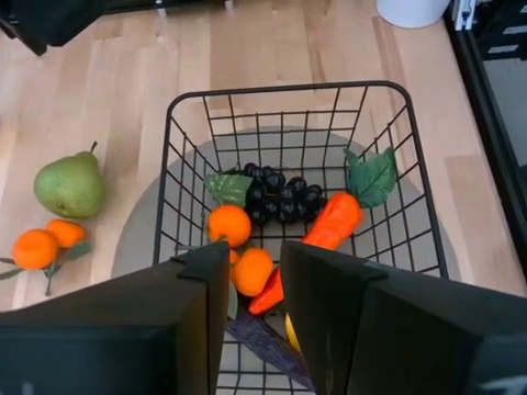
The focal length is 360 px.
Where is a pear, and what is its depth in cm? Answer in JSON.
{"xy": [69, 185], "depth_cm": 39.4}
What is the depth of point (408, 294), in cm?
5.3
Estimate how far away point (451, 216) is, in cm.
39.5
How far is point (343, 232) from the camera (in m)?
0.34
